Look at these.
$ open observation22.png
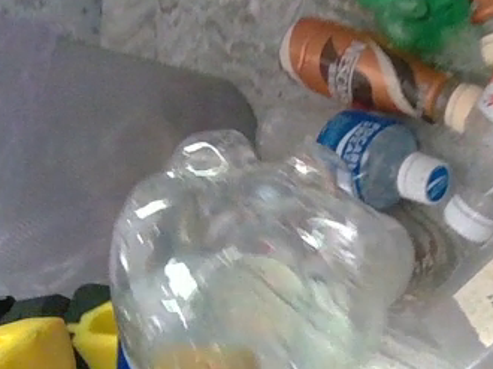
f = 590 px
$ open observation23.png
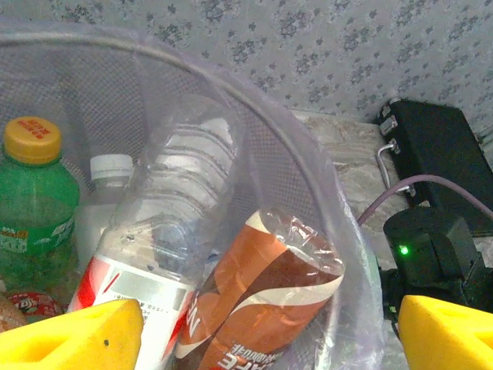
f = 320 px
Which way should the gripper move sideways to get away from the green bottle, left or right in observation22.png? left
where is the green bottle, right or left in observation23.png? left
